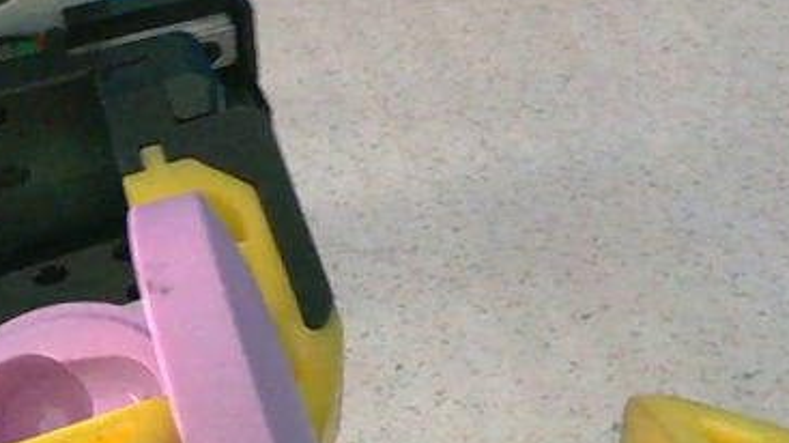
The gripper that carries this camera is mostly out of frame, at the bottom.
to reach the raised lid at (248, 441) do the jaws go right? no
